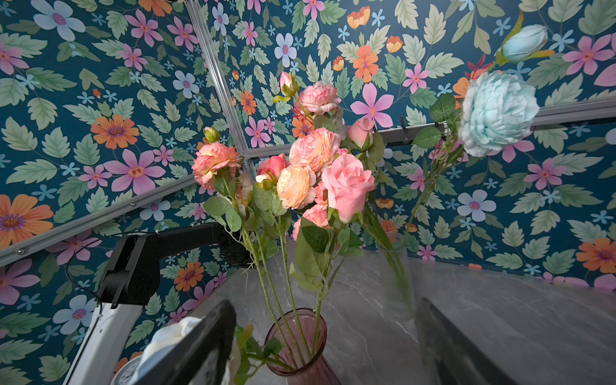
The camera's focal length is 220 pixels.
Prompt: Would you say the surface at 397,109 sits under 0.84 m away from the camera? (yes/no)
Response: Yes.

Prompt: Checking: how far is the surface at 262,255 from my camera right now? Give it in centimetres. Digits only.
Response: 38.5

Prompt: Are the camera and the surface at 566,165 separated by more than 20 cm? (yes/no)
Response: Yes.

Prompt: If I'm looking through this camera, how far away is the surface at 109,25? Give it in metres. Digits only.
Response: 0.615

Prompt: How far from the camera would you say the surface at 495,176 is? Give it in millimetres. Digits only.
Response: 542

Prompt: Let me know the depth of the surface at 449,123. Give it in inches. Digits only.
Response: 12.3

